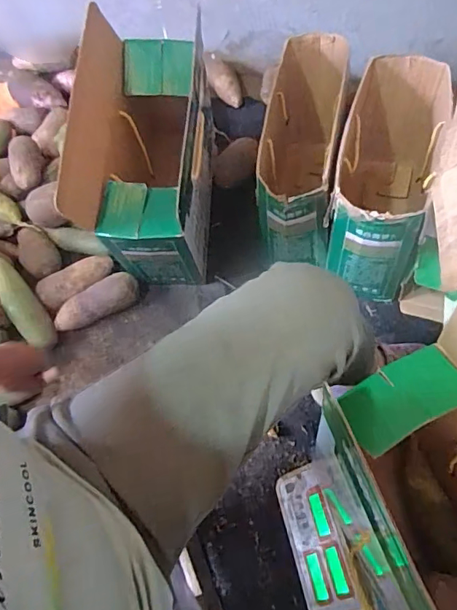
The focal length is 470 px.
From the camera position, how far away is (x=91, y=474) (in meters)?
0.42

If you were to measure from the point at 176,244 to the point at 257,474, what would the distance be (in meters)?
0.39

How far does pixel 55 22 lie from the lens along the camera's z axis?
1213 millimetres

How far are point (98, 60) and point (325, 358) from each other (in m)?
0.59

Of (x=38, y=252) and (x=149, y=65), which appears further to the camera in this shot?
(x=38, y=252)

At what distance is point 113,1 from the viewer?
1113mm

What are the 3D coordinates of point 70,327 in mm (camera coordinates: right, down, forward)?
(-289, 38, 902)

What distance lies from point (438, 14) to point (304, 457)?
3.194ft

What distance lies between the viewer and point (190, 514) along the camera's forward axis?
1.498 ft

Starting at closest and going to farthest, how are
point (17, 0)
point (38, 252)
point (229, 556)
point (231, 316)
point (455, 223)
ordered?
point (231, 316)
point (455, 223)
point (229, 556)
point (38, 252)
point (17, 0)

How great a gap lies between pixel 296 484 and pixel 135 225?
454 mm

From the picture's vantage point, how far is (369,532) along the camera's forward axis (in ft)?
2.09

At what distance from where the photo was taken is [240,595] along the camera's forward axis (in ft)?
2.28

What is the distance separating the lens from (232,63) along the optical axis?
46.64 inches

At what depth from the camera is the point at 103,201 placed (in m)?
0.71

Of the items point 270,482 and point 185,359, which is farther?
point 270,482

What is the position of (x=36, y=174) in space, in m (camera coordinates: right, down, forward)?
(-0.396, -0.277, 1.007)

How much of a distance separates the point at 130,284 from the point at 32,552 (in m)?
0.66

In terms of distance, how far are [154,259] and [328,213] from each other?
11.76 inches

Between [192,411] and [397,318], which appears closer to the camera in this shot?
[192,411]

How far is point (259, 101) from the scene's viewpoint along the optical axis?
1.16 metres

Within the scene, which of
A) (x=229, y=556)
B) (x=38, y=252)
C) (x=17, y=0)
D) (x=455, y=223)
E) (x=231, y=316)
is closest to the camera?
(x=231, y=316)

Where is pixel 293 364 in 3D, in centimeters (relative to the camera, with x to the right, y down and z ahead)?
(5.6, 4.8, 39.3)
